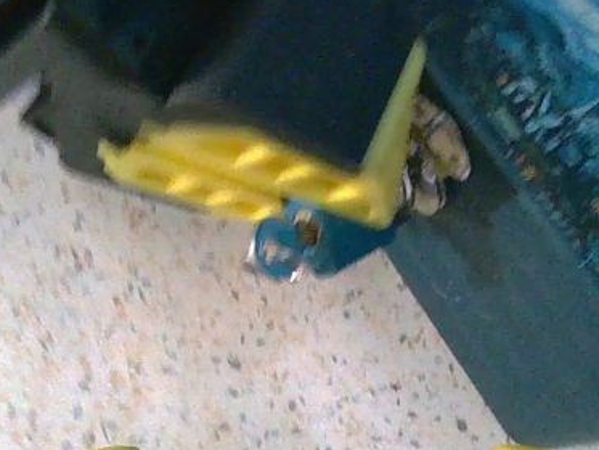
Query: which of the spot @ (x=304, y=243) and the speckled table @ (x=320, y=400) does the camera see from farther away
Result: the speckled table
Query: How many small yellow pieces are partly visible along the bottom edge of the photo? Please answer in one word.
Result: Two
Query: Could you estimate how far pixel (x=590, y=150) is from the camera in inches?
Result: 6 inches
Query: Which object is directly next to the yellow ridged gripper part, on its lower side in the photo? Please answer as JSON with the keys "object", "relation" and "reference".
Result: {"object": "blue object with a rounded end", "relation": "next to", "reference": "yellow ridged gripper part"}
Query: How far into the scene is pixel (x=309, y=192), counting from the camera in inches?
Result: 5 inches
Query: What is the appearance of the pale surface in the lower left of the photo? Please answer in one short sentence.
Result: It is a pale surface speckled with grey and tan flecks.
